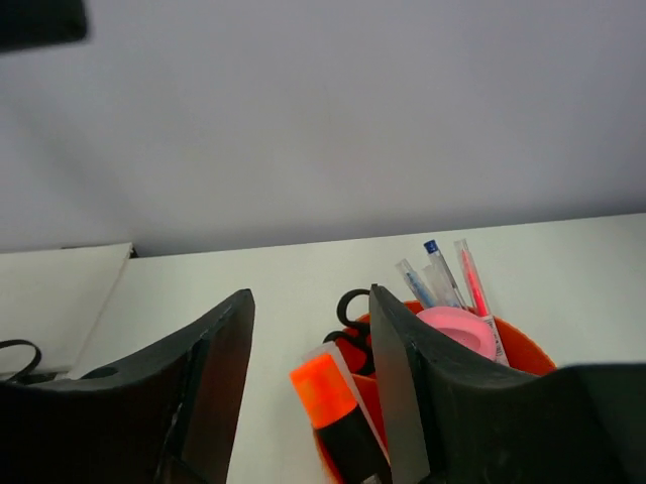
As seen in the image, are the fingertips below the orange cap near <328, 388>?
no
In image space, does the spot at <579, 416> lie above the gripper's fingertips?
no
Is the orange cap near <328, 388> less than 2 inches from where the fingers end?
no
